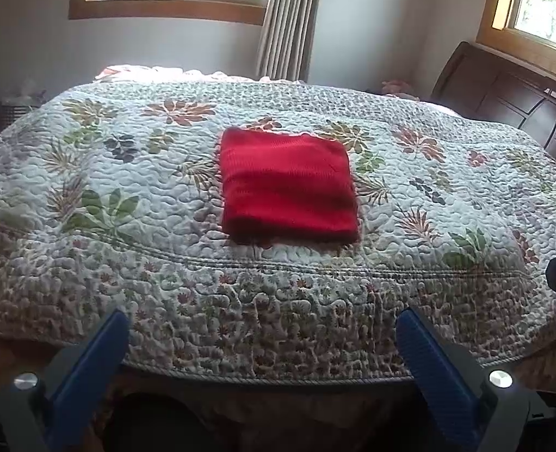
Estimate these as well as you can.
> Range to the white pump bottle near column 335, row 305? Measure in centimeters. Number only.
not found
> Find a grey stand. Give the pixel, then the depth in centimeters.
not visible
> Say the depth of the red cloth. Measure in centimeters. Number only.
51.8
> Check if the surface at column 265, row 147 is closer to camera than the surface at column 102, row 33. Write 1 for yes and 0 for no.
1
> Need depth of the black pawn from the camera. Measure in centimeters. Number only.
no black pawn in view
